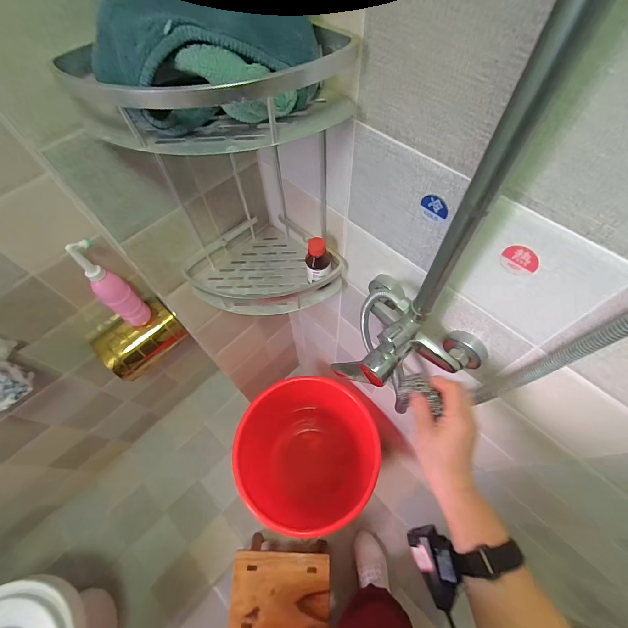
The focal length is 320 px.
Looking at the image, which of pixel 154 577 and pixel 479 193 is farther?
pixel 154 577

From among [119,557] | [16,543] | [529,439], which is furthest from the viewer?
[119,557]

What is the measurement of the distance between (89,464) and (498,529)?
4.266ft

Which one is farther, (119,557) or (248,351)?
(119,557)

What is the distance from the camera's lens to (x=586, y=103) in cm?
21.3

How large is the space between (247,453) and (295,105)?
1098 millimetres

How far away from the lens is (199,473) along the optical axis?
1333mm

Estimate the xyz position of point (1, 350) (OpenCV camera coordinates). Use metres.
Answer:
(-0.670, 0.077, 0.691)

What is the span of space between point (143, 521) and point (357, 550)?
0.814 meters

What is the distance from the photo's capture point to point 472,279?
383 millimetres

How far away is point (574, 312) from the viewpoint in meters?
0.318

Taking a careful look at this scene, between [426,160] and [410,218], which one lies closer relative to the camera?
[426,160]

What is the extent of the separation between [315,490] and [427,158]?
1236 millimetres

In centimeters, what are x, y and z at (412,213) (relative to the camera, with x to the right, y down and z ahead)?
(11.7, -11.9, 38.4)

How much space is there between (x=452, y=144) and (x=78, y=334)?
90.7cm

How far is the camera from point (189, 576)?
1067 mm

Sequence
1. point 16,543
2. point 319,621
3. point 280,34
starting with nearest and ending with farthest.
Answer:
1. point 280,34
2. point 319,621
3. point 16,543

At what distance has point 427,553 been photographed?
348mm

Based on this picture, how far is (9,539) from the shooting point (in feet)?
3.350

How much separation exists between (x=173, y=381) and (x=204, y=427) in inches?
10.28

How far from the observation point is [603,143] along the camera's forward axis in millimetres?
219

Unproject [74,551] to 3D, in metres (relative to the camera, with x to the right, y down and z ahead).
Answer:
(-0.845, 0.837, 1.137)

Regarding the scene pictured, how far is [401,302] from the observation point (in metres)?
0.434
